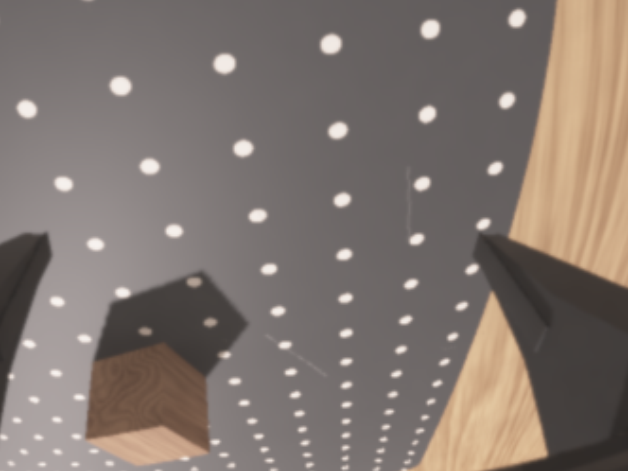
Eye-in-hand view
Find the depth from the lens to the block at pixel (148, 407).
0.173 meters
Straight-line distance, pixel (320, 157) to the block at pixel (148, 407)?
0.111 meters
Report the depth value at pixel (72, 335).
0.178 meters
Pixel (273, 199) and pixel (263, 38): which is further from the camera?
pixel (273, 199)
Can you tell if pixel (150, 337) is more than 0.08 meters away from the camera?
yes
